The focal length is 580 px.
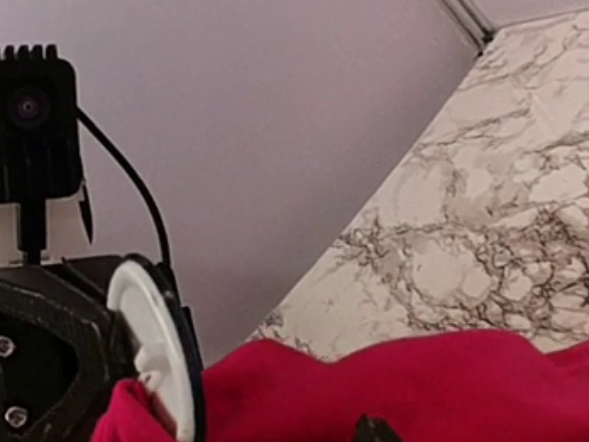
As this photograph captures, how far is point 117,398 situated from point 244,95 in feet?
2.034

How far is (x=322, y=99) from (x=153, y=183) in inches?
9.42

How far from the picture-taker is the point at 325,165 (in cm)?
74.4

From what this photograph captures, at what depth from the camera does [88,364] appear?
0.118 meters

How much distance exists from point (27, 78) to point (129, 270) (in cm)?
10.7

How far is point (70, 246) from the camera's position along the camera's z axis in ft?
0.656

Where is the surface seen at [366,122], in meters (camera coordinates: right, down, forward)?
(0.096, -0.127, 0.758)

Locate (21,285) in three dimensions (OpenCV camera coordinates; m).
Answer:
(-0.073, 0.019, 0.146)

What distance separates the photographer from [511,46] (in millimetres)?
659

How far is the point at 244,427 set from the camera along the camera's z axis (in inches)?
4.09

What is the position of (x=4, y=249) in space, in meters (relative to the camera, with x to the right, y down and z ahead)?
(-0.103, 0.012, 0.190)

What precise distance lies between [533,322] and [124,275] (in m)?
0.328

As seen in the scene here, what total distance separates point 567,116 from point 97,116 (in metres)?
0.500

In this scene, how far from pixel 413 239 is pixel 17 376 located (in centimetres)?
44.7

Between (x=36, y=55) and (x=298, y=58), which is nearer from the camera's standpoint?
(x=36, y=55)

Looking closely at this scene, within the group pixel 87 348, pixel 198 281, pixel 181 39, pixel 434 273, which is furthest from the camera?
pixel 198 281

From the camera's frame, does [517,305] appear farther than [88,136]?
No

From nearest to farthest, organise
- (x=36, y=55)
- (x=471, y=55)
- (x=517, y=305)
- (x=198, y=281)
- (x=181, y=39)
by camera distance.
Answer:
1. (x=36, y=55)
2. (x=517, y=305)
3. (x=181, y=39)
4. (x=198, y=281)
5. (x=471, y=55)

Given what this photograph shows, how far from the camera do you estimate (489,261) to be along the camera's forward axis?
446mm

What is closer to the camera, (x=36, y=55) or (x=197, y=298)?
(x=36, y=55)

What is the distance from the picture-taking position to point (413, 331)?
459 millimetres

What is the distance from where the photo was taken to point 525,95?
1.860 ft

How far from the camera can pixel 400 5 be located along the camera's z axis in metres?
0.759
